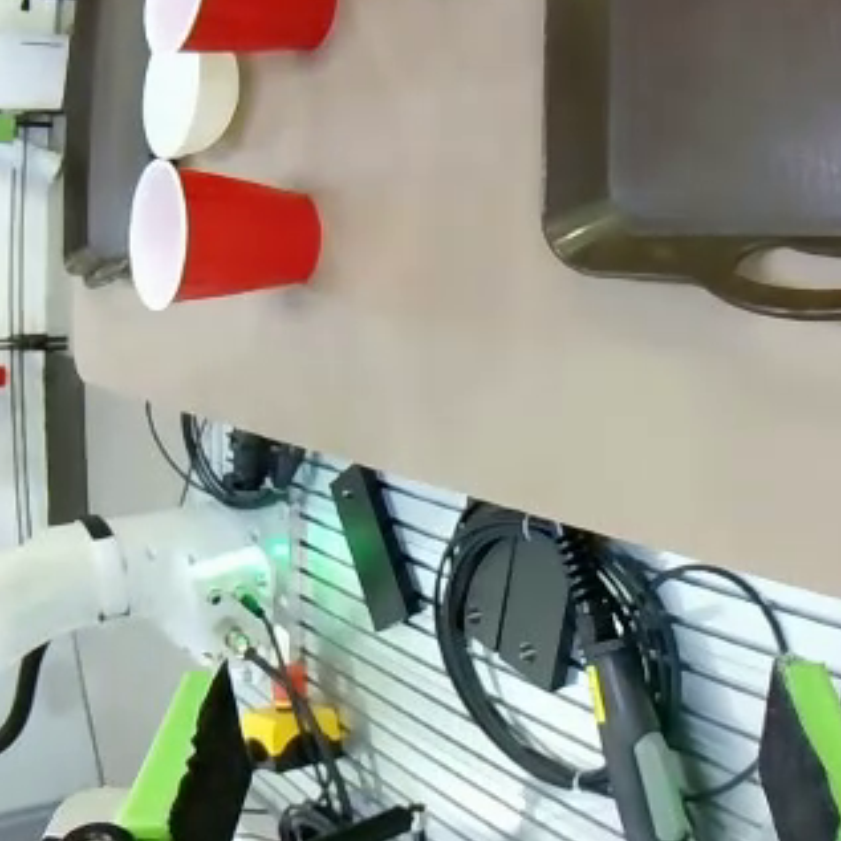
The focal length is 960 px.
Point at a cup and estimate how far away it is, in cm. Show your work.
Pixel: (208, 234)
Edges: (225, 176), (225, 295)
Size in the image = 295 − 176 = 119 px
True size ≈ 7.7 cm
Depth = focal length × true size ÷ size in the image = 960 × 7.7 ÷ 119 = 62.1 cm
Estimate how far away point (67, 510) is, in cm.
417.1
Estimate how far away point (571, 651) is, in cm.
68.6
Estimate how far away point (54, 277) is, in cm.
398.0
